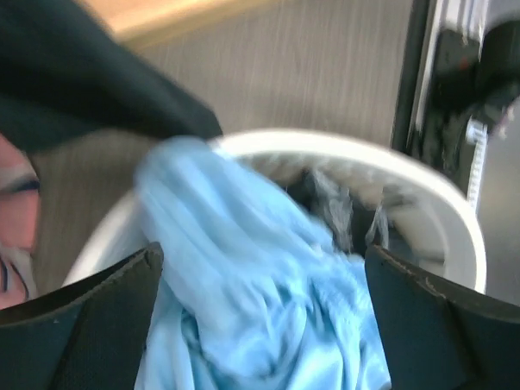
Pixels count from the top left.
For alignment with the dark garment at (45, 95), the direction of travel is left.
Only counting the approach direction, the dark garment at (45, 95) is forward of the fingertip plane by 7.2 inches.
